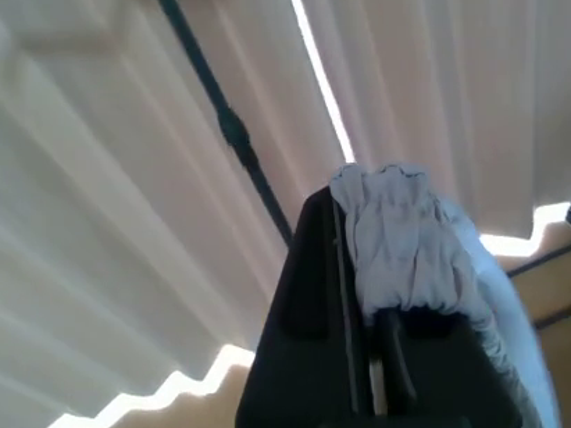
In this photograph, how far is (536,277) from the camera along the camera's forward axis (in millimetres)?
1190

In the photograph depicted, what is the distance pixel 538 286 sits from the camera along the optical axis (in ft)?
3.846

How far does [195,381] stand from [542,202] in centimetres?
111.7

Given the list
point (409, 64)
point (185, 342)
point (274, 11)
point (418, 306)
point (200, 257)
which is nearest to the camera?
point (418, 306)

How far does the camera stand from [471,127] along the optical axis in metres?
0.986

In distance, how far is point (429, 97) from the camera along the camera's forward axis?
894mm

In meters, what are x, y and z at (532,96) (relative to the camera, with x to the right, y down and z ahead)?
(0.526, -0.251, 0.944)

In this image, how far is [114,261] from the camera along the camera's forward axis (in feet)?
3.281

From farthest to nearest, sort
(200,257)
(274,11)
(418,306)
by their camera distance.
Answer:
(200,257) > (274,11) > (418,306)

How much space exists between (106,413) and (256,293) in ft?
2.081

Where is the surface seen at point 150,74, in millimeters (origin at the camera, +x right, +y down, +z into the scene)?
(-211, -220, 735)

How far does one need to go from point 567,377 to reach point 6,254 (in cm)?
123.6

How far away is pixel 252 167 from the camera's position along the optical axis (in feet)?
2.220

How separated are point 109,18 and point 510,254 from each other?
3.723 ft

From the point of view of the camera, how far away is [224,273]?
109.3 centimetres

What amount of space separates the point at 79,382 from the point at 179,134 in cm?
82.5

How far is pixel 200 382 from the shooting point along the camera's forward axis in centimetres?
135.6

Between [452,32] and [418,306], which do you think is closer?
[418,306]

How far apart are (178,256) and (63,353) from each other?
0.434 m

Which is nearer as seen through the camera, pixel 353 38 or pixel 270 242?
pixel 353 38

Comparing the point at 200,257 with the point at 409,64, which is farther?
the point at 200,257

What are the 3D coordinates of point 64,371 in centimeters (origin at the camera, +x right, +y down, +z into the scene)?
(-56.9, 40.8, 120.8)

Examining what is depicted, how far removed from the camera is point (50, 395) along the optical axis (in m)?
1.273
